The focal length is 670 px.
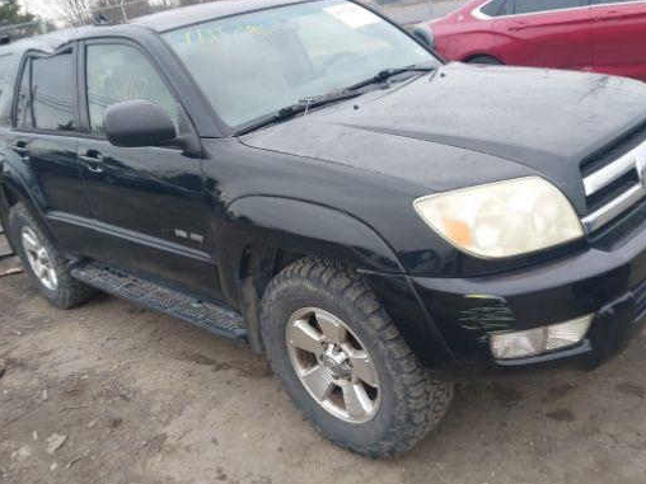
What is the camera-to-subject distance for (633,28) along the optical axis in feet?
20.3

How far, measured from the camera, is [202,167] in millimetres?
2783

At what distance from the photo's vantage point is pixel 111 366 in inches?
151

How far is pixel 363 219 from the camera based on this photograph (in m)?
2.22

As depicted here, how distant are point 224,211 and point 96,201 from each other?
1.21 m

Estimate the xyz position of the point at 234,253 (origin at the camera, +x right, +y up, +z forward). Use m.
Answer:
(-0.37, -0.05, 2.76)

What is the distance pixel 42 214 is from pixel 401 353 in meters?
2.82

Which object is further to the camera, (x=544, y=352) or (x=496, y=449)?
(x=496, y=449)

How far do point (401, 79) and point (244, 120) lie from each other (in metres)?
0.89

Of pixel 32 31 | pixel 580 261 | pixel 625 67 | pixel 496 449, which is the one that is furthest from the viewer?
pixel 32 31

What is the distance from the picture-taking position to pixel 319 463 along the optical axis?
9.00ft

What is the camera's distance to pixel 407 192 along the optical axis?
2161mm

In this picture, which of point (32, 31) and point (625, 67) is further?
point (32, 31)

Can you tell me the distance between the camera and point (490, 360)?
7.19ft

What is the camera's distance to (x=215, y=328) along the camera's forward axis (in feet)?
10.1

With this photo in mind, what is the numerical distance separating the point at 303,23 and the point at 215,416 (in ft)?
6.67

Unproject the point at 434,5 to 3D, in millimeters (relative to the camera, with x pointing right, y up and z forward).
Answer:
(2659, 5652, 15900)

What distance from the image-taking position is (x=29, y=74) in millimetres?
4099

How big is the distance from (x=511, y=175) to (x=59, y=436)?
2.48 m

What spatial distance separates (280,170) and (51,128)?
1990 mm

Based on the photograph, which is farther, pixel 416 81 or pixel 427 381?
pixel 416 81

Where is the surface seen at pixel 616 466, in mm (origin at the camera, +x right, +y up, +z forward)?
(1068, -820, 2435)

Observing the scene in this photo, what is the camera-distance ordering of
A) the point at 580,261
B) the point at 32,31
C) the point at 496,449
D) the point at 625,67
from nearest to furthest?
the point at 580,261 → the point at 496,449 → the point at 625,67 → the point at 32,31
